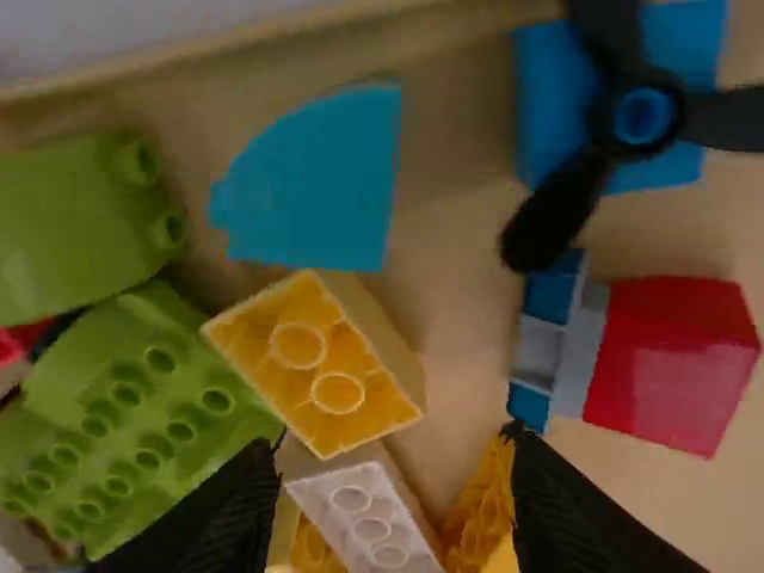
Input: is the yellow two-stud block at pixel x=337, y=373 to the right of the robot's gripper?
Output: no
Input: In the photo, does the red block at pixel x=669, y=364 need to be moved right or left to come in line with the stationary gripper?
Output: left
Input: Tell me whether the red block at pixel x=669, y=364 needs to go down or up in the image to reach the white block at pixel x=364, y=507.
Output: down
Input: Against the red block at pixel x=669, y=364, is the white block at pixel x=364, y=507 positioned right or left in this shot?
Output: left
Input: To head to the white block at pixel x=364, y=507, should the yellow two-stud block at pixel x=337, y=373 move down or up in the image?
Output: down
